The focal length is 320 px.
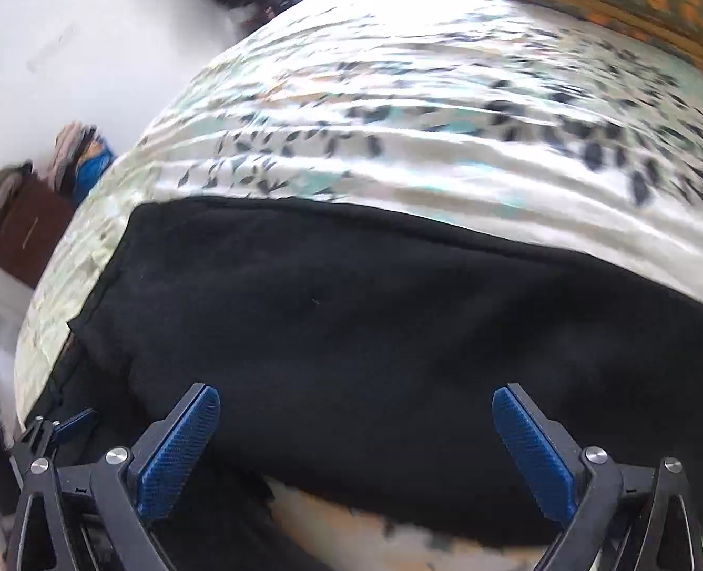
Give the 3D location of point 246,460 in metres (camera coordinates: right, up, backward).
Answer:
(-0.060, -0.099, -0.159)

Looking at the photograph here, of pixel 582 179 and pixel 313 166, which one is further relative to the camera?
pixel 313 166

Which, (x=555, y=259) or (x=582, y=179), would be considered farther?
(x=582, y=179)

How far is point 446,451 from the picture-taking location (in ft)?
0.50

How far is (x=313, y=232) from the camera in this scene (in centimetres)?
25.7

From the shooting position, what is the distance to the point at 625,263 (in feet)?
0.61

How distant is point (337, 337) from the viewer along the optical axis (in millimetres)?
203

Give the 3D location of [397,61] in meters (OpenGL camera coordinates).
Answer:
(0.066, 0.323, -0.382)

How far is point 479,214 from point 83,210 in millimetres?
684

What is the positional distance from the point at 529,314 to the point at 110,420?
340 mm

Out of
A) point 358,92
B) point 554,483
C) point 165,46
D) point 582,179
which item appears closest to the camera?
point 554,483

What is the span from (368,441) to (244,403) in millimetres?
77

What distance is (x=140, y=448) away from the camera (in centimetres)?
6.6

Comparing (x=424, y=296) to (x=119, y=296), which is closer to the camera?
(x=424, y=296)

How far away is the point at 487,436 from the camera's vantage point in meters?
0.15

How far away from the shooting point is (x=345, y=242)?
24.3 centimetres

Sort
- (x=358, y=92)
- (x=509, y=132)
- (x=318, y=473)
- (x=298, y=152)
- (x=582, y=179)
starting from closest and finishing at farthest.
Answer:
(x=318, y=473), (x=582, y=179), (x=509, y=132), (x=298, y=152), (x=358, y=92)

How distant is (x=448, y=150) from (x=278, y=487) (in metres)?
0.30

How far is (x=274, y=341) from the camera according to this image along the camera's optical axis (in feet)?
0.68

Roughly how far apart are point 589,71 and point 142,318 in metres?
0.65

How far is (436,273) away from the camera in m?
0.21

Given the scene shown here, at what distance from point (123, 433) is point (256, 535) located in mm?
148

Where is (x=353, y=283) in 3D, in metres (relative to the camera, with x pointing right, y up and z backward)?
(0.001, 0.001, -0.221)
